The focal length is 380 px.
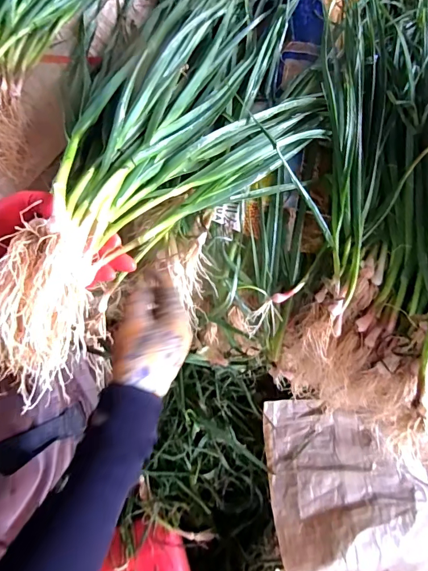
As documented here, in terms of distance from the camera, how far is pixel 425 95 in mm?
489

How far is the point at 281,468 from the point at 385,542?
0.923 ft

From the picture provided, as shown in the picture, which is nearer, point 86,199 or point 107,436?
point 107,436

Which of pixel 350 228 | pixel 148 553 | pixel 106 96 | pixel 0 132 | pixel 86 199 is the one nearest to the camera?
pixel 86 199

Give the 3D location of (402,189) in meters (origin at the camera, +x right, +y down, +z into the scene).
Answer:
(0.259, -0.132, 0.491)

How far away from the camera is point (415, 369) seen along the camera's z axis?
50.4 cm

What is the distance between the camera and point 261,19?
0.536 metres

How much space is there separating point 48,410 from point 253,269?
304mm

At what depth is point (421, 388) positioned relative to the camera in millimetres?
482

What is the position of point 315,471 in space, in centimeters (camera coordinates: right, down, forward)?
(24.7, 43.0, 100.0)

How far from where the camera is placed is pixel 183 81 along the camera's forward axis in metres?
0.470

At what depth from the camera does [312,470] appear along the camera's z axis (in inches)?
39.43

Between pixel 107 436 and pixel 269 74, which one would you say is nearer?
pixel 107 436

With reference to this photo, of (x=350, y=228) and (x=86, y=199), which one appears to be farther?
(x=350, y=228)

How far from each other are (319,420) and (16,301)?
872 mm

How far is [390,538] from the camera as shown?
0.981 metres

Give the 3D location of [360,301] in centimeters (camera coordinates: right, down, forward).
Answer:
(20.5, 1.8, 53.2)

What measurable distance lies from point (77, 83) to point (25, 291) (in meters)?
0.478

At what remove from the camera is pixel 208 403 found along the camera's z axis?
1045 mm

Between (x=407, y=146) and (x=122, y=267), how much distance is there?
0.401 meters

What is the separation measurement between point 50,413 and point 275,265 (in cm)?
33.1

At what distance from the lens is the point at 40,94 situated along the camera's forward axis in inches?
24.51

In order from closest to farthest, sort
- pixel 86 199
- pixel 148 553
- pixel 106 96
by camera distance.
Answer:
pixel 86 199, pixel 106 96, pixel 148 553
